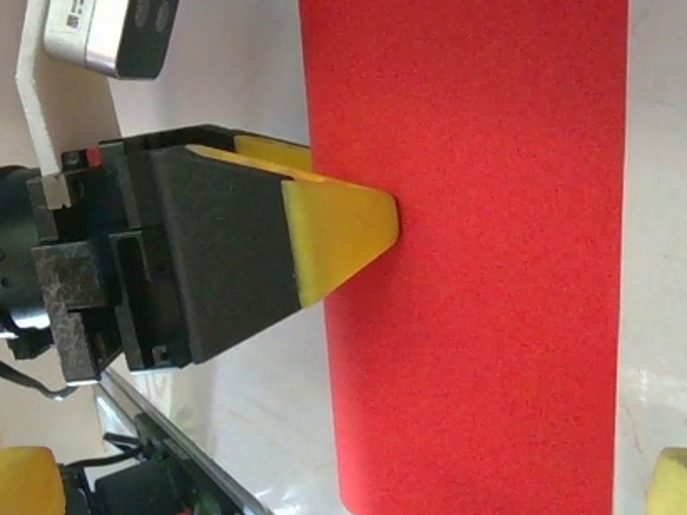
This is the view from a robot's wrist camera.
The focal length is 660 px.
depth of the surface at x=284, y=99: 29.1 cm.
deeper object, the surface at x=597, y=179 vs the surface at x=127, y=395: The surface at x=127, y=395.
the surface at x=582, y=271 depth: 17.4 cm.
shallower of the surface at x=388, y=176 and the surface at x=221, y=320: The surface at x=221, y=320.
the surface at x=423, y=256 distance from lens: 20.5 cm.
